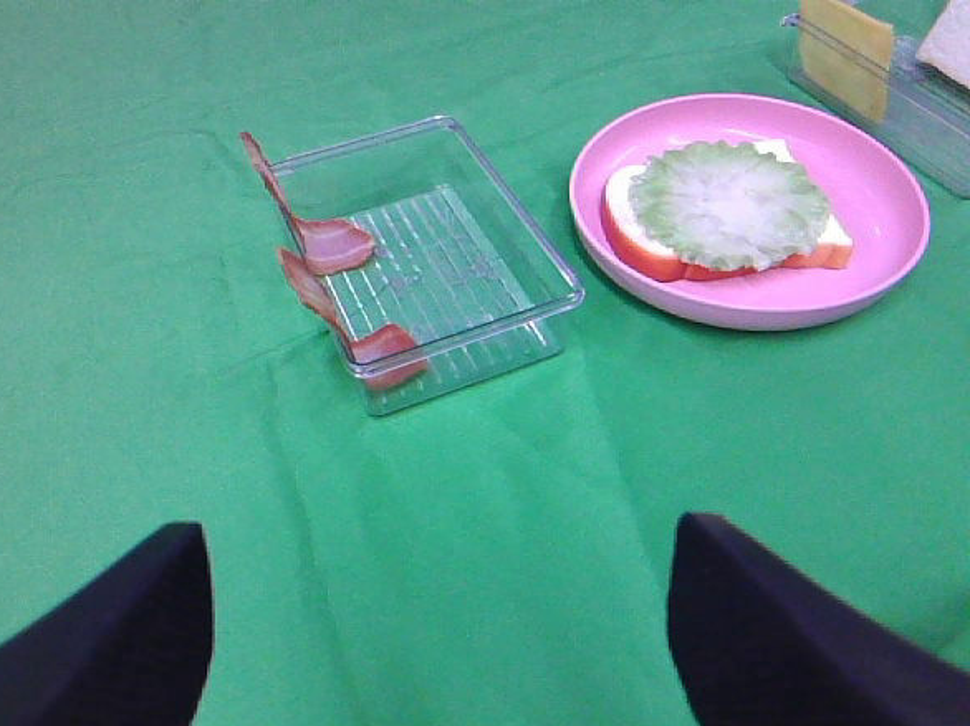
Looking down the gripper's axis, the fingertips are behind the white bread slice near [651, 257] by 38 cm.
Relative to the jaws, the side-to-side position of the white bread slice near [651, 257] is 13 cm to the right.
